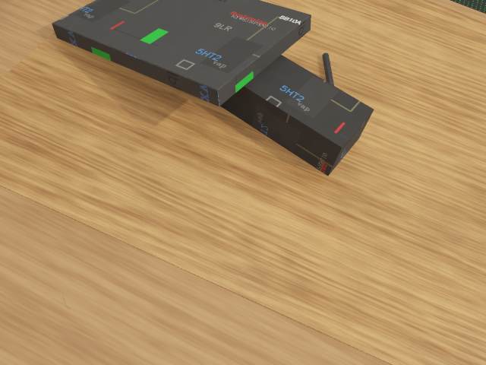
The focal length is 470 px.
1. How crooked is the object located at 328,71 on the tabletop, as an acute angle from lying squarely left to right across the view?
89°
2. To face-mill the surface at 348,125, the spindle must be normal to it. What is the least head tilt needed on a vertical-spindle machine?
0°
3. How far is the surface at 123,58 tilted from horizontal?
90°
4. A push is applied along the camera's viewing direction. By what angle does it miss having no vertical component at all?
54°
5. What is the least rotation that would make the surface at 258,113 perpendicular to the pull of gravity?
90°
